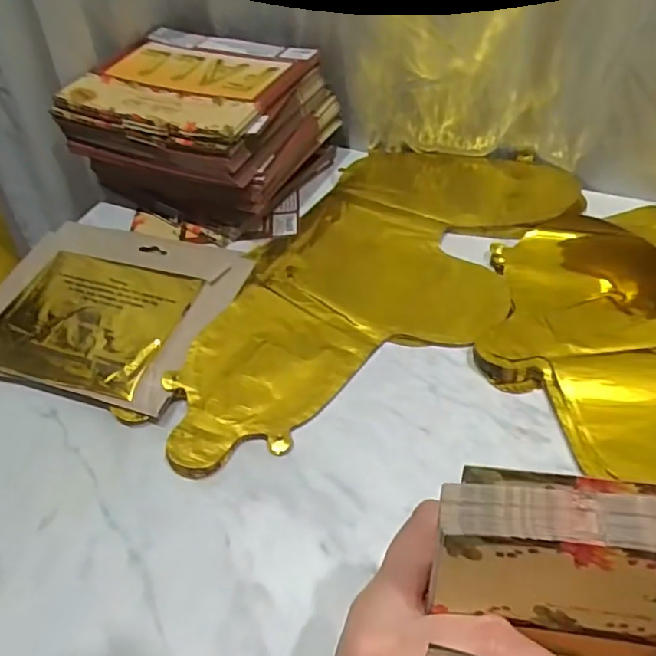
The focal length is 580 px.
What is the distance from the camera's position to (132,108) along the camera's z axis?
1.665ft

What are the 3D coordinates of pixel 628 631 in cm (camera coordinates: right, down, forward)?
(10.1, 10.2, 19.5)

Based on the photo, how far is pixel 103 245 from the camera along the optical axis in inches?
21.16

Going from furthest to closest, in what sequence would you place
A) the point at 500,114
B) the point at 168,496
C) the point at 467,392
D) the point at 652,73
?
the point at 500,114 > the point at 652,73 > the point at 467,392 > the point at 168,496

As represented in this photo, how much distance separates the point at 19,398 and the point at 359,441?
24.2cm

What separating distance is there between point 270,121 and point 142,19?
0.21 m

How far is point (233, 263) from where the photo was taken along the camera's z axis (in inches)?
19.74

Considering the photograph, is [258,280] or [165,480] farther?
[258,280]

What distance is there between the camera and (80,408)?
41.2 centimetres

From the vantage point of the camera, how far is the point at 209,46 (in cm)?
58.7

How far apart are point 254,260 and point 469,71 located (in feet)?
0.84

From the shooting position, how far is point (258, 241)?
533 millimetres

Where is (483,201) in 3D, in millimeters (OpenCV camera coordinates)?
(170, -139, 636)

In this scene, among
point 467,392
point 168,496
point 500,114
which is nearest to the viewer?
point 168,496

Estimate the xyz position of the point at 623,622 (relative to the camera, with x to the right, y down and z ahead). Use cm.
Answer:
(9.9, 9.8, 19.4)

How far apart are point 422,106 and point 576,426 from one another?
34.2 centimetres

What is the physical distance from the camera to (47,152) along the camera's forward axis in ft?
1.87

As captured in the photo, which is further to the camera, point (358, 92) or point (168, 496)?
point (358, 92)

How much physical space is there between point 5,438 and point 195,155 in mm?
259

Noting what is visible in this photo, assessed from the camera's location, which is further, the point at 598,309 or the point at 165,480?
the point at 598,309

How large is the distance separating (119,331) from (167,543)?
0.17 meters

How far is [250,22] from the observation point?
61.1 cm

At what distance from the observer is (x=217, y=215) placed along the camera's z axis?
1.750ft
